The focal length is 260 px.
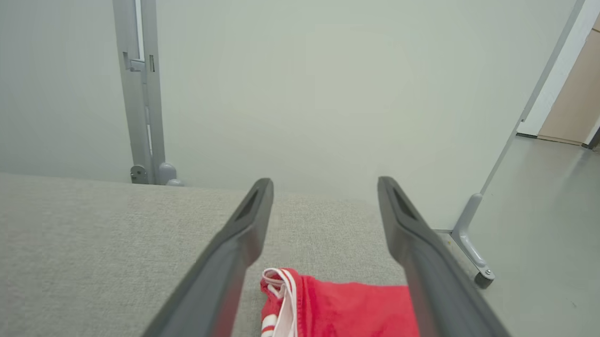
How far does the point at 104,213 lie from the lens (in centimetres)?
31.8

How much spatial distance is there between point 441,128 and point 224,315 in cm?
79.1

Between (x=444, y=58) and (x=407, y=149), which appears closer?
(x=444, y=58)

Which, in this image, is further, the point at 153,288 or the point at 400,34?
the point at 400,34

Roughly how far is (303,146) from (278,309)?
1.733 ft

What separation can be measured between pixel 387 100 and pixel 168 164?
23.34 inches

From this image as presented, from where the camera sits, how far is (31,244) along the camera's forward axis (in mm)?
258

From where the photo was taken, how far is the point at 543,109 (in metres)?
2.919

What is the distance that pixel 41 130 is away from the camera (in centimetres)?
60.7

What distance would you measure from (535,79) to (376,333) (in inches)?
33.51

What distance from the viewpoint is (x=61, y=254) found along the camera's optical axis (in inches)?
10.02

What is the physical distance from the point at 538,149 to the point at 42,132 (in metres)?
4.078

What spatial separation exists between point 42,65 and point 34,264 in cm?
52.6

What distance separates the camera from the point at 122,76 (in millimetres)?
576

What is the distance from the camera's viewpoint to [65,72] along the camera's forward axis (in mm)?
558

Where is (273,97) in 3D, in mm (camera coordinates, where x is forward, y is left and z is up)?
(638, 65, 174)

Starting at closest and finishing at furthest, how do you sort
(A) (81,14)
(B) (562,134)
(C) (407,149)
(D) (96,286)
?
(D) (96,286)
(A) (81,14)
(C) (407,149)
(B) (562,134)

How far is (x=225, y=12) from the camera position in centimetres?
54.7

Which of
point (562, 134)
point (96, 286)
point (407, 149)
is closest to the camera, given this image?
point (96, 286)

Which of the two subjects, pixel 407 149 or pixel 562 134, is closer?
pixel 407 149

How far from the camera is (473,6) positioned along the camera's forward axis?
57.7 cm

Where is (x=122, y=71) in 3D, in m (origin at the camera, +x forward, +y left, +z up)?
(0.571, 0.382, 0.210)

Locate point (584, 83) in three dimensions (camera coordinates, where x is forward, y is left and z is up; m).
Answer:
(2.761, -3.364, 1.008)
